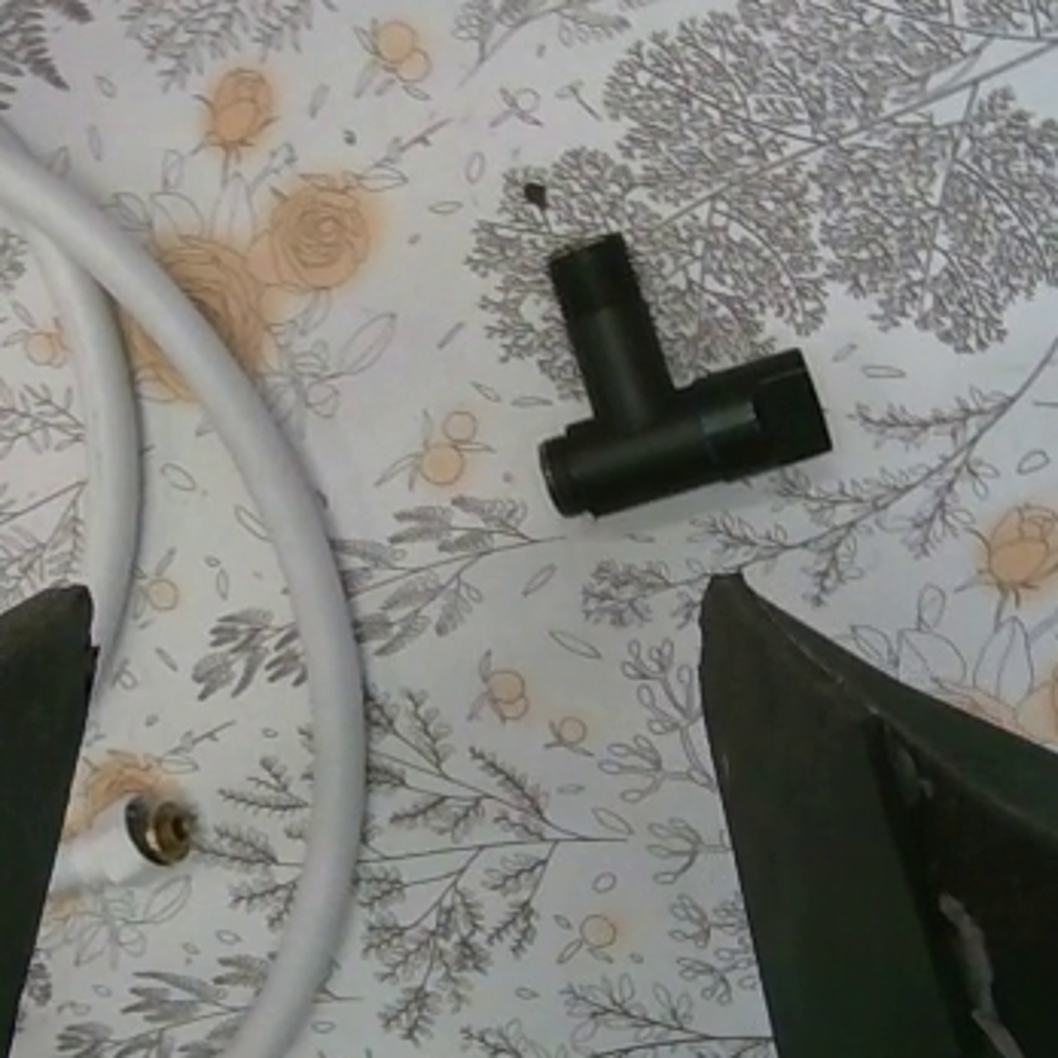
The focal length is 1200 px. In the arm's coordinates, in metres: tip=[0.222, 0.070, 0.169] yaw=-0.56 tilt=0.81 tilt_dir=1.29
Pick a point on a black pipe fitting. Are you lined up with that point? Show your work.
Black pipe fitting: pixel (654, 443)
Spot straight below the gripper: (566, 487)
Error right in the image ~ 0.020 m
Error up in the image ~ 0.010 m
Image right, in the arm's axes = (cos(yaw), sin(yaw)) = (cos(-0.56), sin(-0.56)) = (0.847, -0.531)
Image up, in the arm's axes = (-sin(yaw), cos(yaw)) = (0.531, 0.847)
Move = error right * image right + error up * image up = 0.020 * (0.847, -0.531) + 0.010 * (0.531, 0.847) = (0.022, -0.002) m
New position = tip + move = (0.222, 0.070) + (0.022, -0.002) = (0.244, 0.068) m
Length of the move = sqrt(0.022**2 + (-0.002)**2) = 0.022 m
Lined up (within 0.02 m)? 0.022 >= 0.02, so no
